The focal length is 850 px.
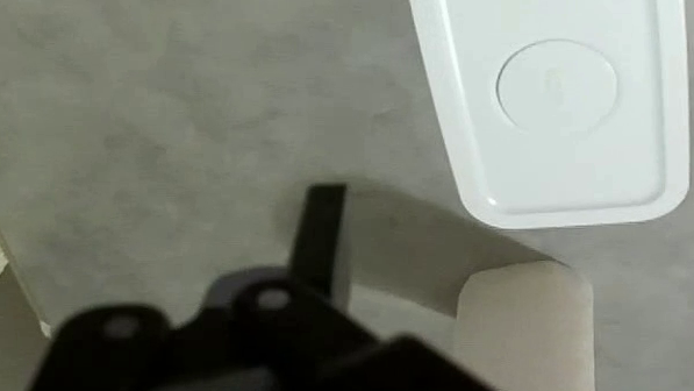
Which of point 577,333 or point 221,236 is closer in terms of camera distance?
point 577,333

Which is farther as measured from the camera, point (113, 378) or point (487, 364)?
point (487, 364)

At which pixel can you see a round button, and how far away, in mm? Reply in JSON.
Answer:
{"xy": [557, 87], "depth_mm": 355}

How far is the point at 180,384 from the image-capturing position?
11.3cm

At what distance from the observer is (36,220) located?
2.483ft

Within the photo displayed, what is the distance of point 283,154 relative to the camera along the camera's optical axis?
644mm

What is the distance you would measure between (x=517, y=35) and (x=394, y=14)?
0.206 meters

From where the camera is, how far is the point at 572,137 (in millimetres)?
372

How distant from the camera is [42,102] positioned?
0.656 meters

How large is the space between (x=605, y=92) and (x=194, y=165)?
0.390 meters

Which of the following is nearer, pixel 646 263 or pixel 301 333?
pixel 301 333

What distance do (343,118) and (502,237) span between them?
0.525 feet

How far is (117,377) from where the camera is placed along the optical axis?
0.102 meters

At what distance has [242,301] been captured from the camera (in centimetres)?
11.7

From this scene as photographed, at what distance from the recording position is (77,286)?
0.813m

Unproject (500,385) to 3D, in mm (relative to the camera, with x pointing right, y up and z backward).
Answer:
(107, -132, -599)

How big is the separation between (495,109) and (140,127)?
1.181ft

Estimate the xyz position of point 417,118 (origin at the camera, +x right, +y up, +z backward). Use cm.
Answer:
(5.0, 5.4, -59.4)
